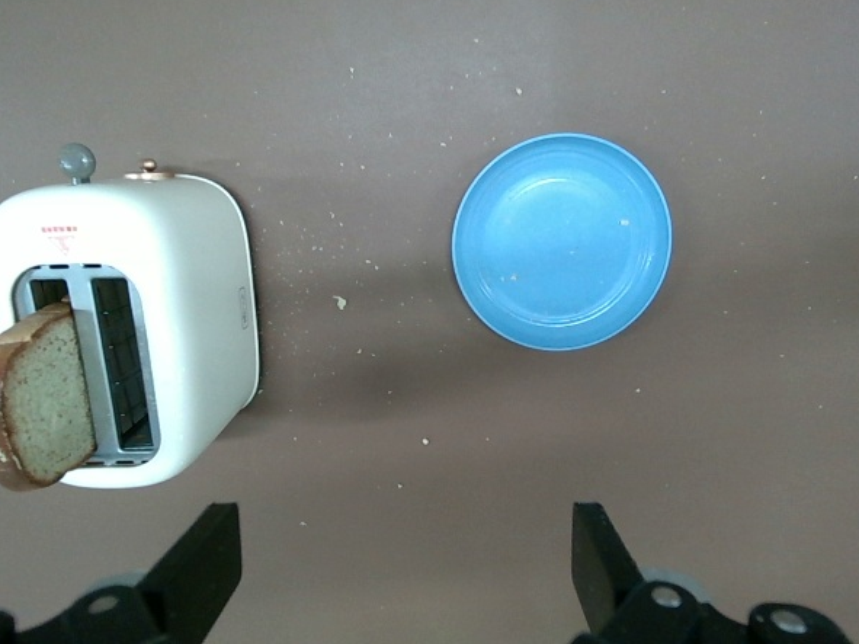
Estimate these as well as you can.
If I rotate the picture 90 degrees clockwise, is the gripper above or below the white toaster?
below
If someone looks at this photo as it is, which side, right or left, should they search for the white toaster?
left
